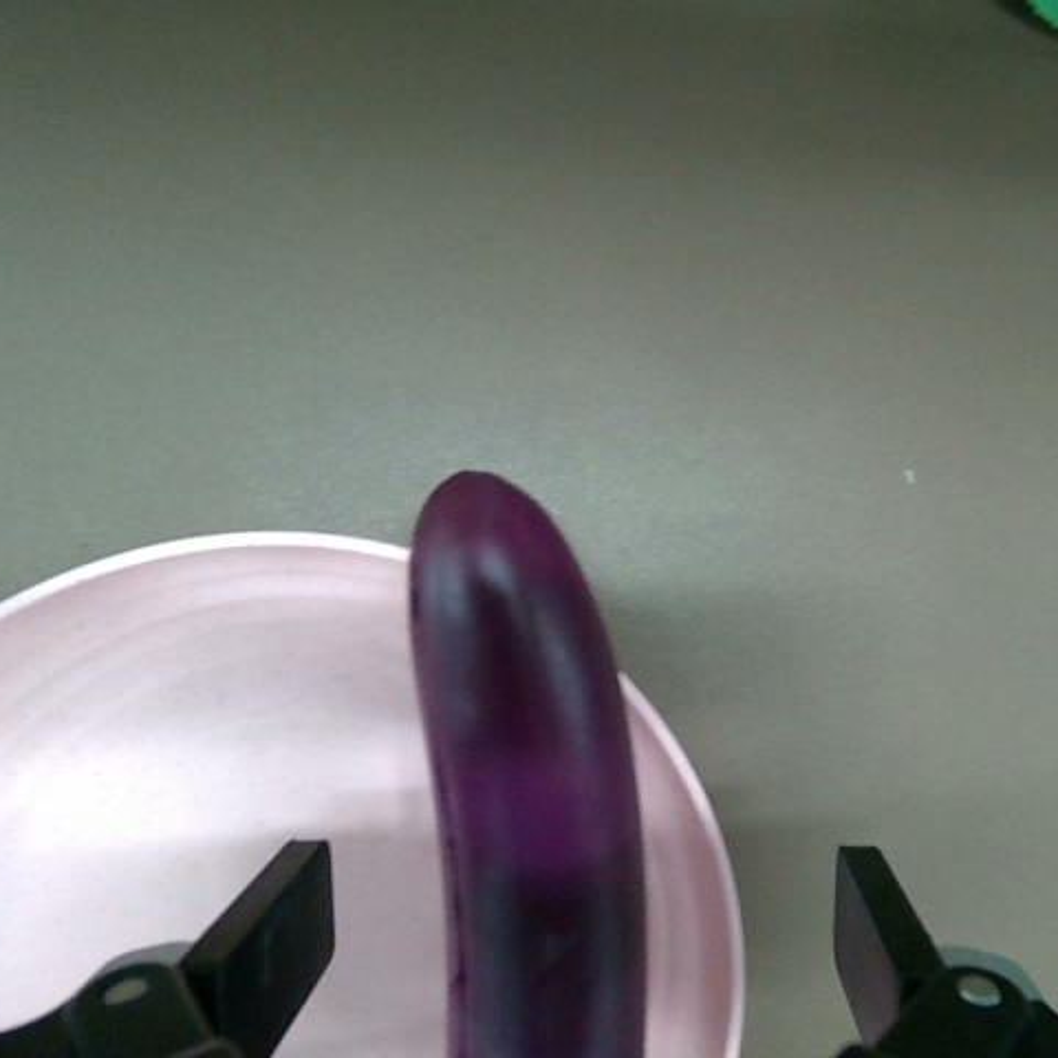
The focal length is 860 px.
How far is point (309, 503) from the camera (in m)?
0.20
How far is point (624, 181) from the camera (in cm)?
22.1
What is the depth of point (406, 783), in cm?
19.3
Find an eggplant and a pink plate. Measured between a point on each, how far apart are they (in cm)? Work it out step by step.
Eggplant: pixel (523, 794), depth ≈ 15.1 cm
Pink plate: pixel (150, 728), depth ≈ 18.4 cm
Offset in the image plane ≈ 8.6 cm
Depth offset = 18.4 - 15.1 = 3.3 cm
Total distance = sqrt(offset in the image plane^2 + depth offset^2) = sqrt(8.6^2 + 3.3^2) = 9.2 cm
